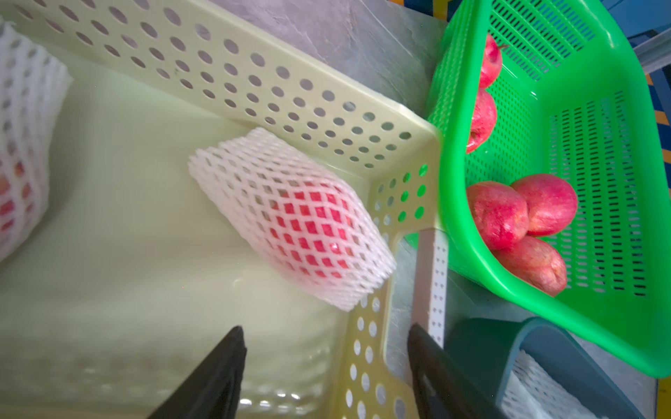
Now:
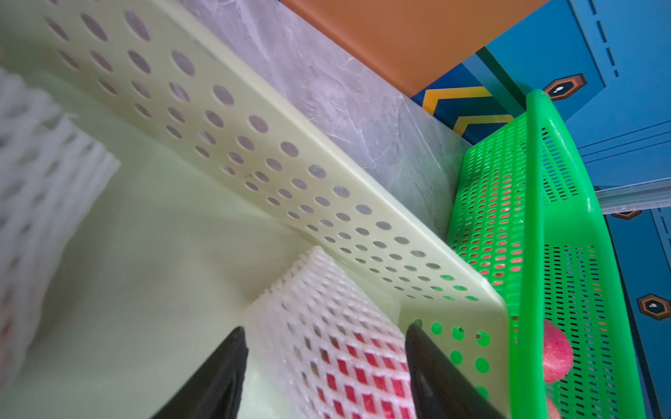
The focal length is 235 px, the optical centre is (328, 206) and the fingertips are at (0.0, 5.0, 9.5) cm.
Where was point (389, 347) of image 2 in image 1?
[323, 186]
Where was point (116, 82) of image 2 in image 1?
[55, 16]
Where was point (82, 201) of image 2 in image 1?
[53, 99]
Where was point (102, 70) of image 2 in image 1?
[42, 8]
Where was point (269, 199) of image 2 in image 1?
[204, 92]
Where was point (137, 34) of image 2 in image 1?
out of view
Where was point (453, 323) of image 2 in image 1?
[403, 172]
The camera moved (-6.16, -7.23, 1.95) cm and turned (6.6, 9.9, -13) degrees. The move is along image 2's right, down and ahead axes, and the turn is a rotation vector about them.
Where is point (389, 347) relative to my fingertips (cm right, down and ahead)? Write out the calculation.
Same point in image 1: (323, 186)
Lens distortion: small
Without the rotation = (323, 186) rotated by (-6.6, -9.9, 13) degrees = (284, 208)
Shift in y = 208 - 347 = -139 px
Pixels from centre = 208 - 206 = 2 px
Depth = (focal length × move down - pixels from centre × move ahead) / shift = (235 × (-7.23) - 2 × 1.95) / (-139) = (-1699.05 - 3.9) / (-139) = -1702.95 / (-139) = 12.3 cm
Right of the camera ≈ 3.2 cm
Down from the camera ≈ 7.0 cm
Offset = (right, down, depth) - fingertips = (3.2, 7.0, 12.3) - (0.0, 5.0, 9.5) = (3.2, 2.0, 2.8) cm
Would closing now pinch that exact spot? no
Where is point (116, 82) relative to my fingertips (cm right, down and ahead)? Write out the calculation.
Same point in image 1: (55, 16)
Lens distortion: small
Without the rotation = (55, 16) rotated by (-6.6, -9.9, 13) degrees = (35, -44)
Shift in y = -44 - 82 = -126 px
Pixels from centre = -44 - 206 = -250 px
Depth = (focal length × move down - pixels from centre × move ahead) / shift = (235 × (-7.23) - (-250) × 1.95) / (-126) = (-1699.05 - (-487.5)) / (-126) = -1211.55 / (-126) = 9.6 cm
Right of the camera ≈ -8.7 cm
Down from the camera ≈ -4.8 cm
Offset = (right, down, depth) - fingertips = (-8.7, -4.8, 9.6) - (0.0, 5.0, 9.5) = (-8.7, -9.8, 0.1) cm
Would closing now pinch that exact spot? no
